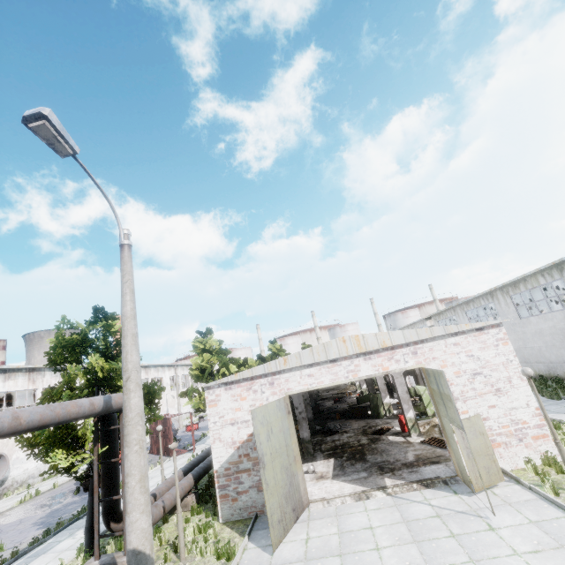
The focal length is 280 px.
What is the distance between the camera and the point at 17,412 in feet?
21.2

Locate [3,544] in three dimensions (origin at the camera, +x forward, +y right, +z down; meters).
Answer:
(12.48, -12.35, 11.57)

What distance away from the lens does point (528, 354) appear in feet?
78.4

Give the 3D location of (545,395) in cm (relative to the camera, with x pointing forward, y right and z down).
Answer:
(1753, 1630, 699)

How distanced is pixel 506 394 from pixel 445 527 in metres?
5.52

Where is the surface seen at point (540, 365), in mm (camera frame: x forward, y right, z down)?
(22828, 20866, 6670)

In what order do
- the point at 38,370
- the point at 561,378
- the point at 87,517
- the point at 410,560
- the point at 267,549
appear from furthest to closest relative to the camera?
1. the point at 38,370
2. the point at 561,378
3. the point at 87,517
4. the point at 267,549
5. the point at 410,560

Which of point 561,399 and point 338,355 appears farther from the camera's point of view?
point 561,399

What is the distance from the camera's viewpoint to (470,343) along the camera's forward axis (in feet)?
37.1

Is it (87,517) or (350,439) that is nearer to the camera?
(87,517)

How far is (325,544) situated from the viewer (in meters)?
8.21

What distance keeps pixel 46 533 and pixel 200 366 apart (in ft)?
41.3

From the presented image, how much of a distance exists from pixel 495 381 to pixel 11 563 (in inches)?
797

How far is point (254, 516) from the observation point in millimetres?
10453

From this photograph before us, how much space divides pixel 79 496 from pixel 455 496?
22.0 meters

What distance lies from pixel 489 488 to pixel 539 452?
267 centimetres

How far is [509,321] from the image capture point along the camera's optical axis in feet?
82.7

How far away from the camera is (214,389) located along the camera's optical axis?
1216 cm

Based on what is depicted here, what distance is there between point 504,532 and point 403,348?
5.79 meters

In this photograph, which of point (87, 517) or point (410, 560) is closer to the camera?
point (410, 560)

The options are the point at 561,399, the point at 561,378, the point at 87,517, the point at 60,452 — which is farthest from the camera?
the point at 561,378

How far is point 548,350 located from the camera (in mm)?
21703

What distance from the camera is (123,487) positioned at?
30.4 ft
